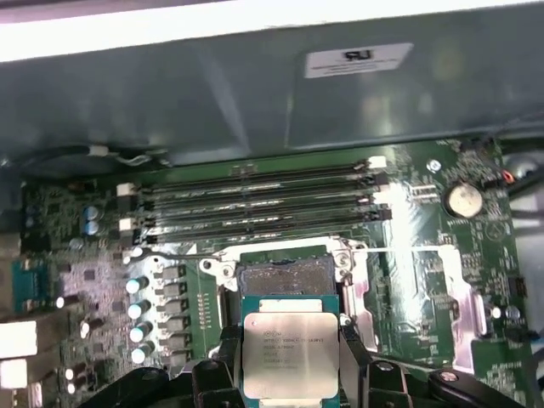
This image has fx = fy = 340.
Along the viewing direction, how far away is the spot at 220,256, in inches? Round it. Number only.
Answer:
8
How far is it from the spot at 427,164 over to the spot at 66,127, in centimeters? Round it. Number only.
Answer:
20
